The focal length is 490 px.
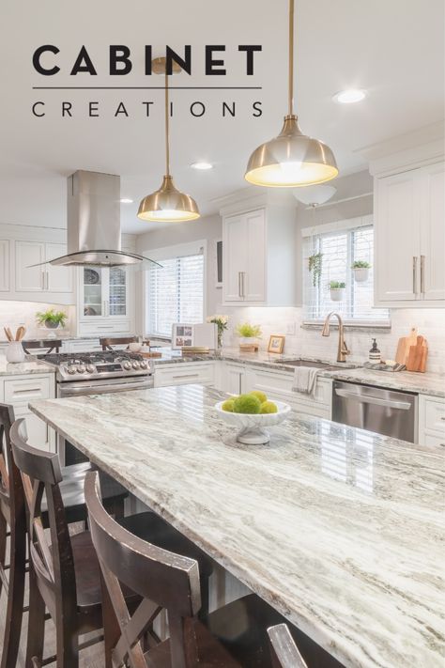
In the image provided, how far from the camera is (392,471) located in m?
1.45

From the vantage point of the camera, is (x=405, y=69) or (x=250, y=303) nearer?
(x=405, y=69)

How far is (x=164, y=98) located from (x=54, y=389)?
230 cm

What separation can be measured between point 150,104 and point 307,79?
88 centimetres

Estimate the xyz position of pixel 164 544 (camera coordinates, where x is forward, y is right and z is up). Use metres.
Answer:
(1.53, -0.18, -0.66)

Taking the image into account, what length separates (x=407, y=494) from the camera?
1264 mm

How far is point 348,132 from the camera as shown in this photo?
125 inches

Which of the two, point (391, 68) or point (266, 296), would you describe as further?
point (266, 296)

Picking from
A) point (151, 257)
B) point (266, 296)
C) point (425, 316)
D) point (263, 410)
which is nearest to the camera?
point (263, 410)

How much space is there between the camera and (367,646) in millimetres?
696

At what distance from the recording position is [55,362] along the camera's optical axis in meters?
4.01

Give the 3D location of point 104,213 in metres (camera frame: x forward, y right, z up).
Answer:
(4.04, -0.98, 1.00)

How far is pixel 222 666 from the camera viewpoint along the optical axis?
3.40 feet

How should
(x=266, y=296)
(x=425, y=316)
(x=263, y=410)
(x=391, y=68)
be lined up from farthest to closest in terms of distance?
(x=266, y=296), (x=425, y=316), (x=391, y=68), (x=263, y=410)

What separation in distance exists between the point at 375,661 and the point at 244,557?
326mm

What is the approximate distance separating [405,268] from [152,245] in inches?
187

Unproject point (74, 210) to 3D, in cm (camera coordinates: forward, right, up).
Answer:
(403, -122, 102)

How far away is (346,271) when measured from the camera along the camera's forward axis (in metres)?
4.31

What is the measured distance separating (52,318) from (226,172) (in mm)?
4120

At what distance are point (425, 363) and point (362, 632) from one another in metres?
3.08

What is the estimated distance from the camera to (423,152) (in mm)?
3148

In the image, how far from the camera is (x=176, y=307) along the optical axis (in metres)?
6.97

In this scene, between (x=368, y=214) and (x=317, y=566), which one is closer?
(x=317, y=566)
